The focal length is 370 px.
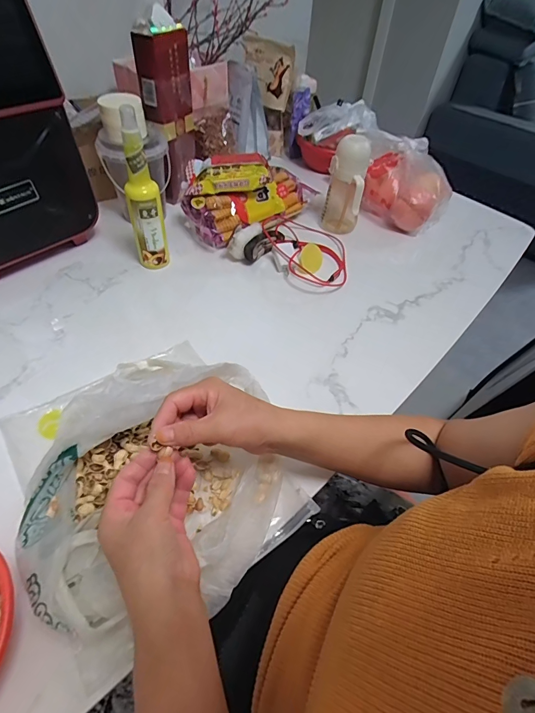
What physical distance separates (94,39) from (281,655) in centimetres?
101.7

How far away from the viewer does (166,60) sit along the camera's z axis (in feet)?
2.100

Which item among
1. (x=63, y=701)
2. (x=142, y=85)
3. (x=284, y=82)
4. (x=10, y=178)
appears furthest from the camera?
(x=284, y=82)

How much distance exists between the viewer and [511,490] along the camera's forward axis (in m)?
0.226

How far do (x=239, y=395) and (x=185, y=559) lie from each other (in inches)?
5.58

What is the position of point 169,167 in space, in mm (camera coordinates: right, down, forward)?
(-193, -372, 735)

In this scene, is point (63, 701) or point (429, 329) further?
point (429, 329)

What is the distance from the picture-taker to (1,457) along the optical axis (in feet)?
1.390

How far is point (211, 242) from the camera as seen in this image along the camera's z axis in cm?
70.4

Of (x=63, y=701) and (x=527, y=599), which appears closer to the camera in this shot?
(x=527, y=599)

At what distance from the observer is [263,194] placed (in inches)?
28.98

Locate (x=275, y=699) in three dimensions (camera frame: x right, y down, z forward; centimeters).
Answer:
(0.6, 25.8, 28.1)

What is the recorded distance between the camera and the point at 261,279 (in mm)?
679

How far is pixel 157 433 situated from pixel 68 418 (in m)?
0.115

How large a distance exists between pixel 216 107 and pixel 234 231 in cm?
37.6

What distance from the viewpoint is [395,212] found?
765mm

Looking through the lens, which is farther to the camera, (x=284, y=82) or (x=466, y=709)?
(x=284, y=82)

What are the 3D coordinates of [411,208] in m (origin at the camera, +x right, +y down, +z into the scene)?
(0.288, -0.296, 0.748)

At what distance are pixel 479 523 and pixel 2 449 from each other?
1.568 feet

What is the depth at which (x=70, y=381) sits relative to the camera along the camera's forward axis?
502mm

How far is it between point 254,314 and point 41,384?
0.336m

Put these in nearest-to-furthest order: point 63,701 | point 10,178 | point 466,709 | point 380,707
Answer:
1. point 466,709
2. point 380,707
3. point 63,701
4. point 10,178

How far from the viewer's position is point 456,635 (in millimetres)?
198
